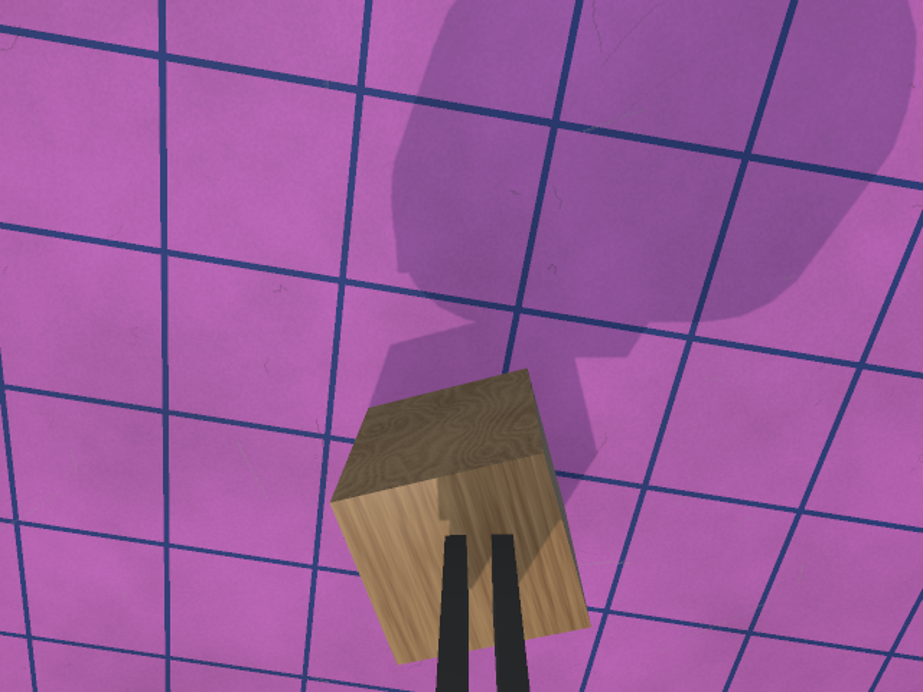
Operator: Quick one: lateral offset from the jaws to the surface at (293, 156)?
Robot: 1.6 in to the left
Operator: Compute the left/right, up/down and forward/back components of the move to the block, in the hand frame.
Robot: 0.2 in to the left / 0.6 in up / 0.1 in forward
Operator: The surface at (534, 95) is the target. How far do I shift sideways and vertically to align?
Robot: 0.4 in to the right / 3.3 in up
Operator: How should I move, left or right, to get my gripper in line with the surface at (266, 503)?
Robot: Left
